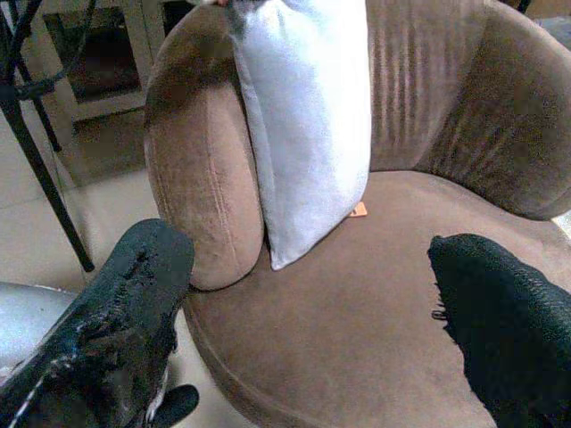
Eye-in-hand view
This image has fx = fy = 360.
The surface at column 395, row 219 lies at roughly 70 cm from the camera.
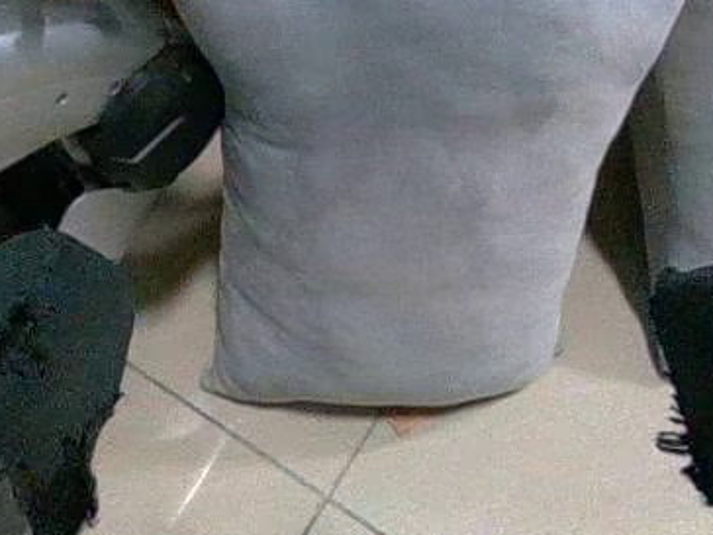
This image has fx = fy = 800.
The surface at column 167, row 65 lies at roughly 41 cm from the camera.
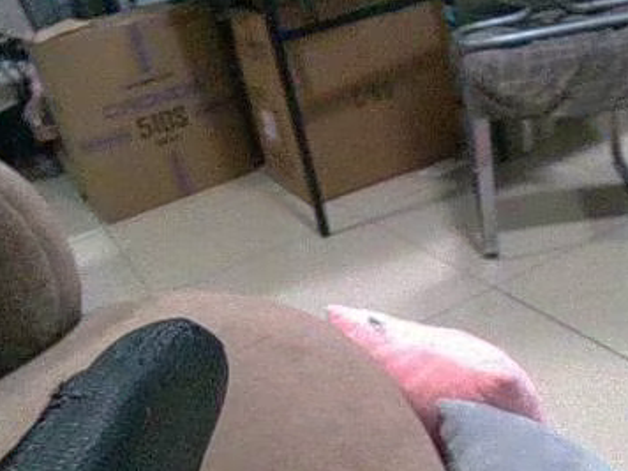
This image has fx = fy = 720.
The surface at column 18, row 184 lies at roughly 82 cm from the camera.
